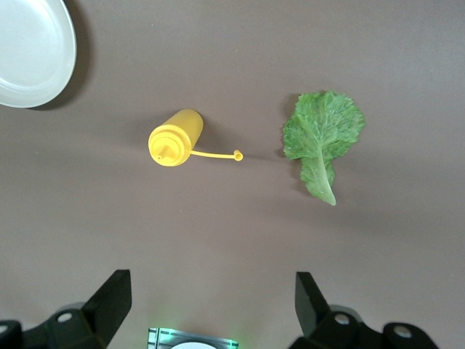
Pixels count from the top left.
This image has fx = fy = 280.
Which way should I push the yellow squeeze bottle located at <173, 139> to get it closer to the leaf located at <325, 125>: left or right, from the camera's view?
A) right B) left
A
In a sideways sweep starting at the far right edge of the camera view, does the gripper line up with the leaf after or before its current spot?
A) after B) before
B
Would nudging the camera rightward bring the plate located at <38, 36> closer to the middle of the view?
A) yes B) no
B
